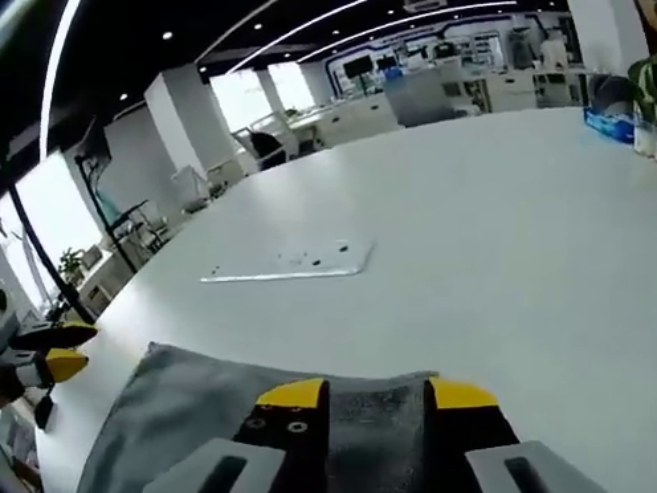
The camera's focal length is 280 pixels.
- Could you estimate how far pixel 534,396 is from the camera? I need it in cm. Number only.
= 10.4
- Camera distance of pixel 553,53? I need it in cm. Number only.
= 149.9
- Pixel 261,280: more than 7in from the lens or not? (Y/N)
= Y.
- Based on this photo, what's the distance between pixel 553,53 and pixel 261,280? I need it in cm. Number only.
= 306.2
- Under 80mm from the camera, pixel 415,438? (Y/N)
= N.
